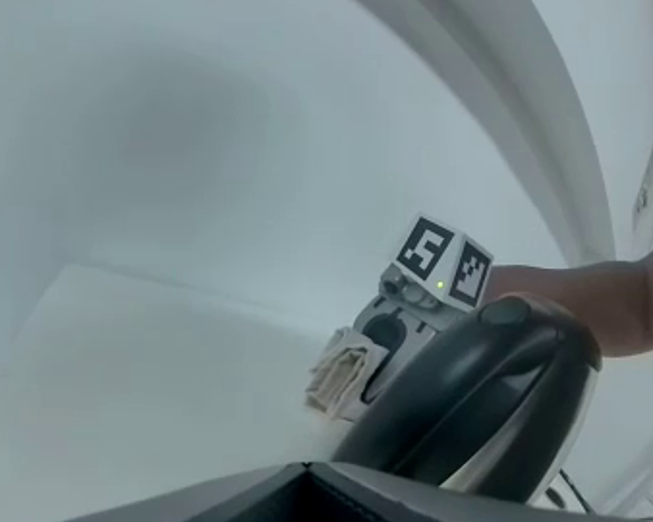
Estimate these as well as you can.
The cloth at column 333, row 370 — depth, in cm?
approx. 24.8 centimetres
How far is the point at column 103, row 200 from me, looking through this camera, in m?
approx. 0.357 metres
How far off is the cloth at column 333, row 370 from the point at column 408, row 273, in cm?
approx. 12.0 centimetres
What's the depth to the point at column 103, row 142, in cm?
approx. 33.5 centimetres
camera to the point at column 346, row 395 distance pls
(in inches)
approx. 9.4 inches
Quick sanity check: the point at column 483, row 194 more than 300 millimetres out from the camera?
yes
